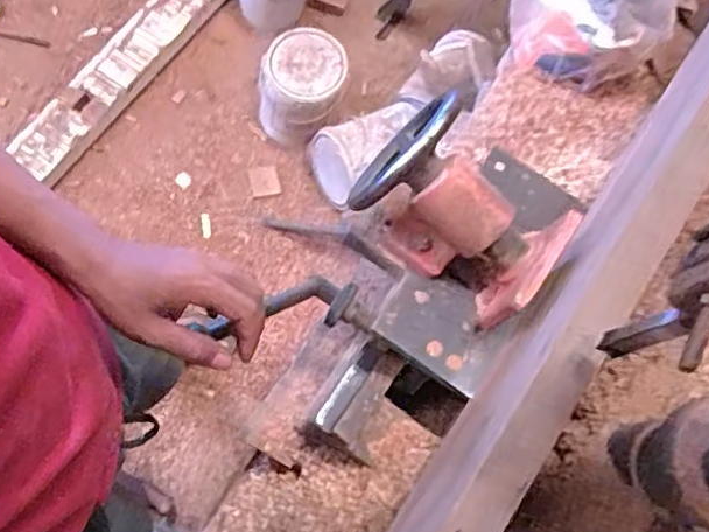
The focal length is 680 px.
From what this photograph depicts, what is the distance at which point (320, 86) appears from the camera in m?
1.619

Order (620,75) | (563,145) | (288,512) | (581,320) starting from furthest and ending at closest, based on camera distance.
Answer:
(620,75) > (563,145) > (288,512) > (581,320)

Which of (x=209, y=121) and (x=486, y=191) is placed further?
(x=209, y=121)

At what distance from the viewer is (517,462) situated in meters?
0.444

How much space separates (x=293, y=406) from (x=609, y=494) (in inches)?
11.29

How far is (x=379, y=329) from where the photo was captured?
581mm

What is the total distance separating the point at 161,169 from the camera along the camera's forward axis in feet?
5.544

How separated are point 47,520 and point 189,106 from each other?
5.069 ft

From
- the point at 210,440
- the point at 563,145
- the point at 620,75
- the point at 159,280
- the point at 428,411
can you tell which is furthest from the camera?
the point at 210,440

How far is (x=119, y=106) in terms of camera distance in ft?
5.652

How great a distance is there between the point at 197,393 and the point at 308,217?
0.504 metres

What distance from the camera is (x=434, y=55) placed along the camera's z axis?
5.711 feet

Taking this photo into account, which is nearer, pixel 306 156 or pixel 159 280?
pixel 159 280

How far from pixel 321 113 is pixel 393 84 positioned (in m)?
0.433

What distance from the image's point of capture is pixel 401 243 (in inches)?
23.82

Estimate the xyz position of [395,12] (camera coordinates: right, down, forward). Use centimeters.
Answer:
(9.5, -68.2, 201.4)

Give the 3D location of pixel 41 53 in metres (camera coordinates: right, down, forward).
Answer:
(-0.863, -0.586, 1.834)

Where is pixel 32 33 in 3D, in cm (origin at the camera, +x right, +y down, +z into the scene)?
(-90.1, -64.9, 186.1)

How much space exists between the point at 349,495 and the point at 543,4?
0.626 metres

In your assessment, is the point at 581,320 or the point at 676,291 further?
the point at 581,320

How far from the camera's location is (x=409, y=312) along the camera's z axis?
594 millimetres

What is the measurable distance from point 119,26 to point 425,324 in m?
1.604

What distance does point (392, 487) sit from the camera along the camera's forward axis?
60.3 cm
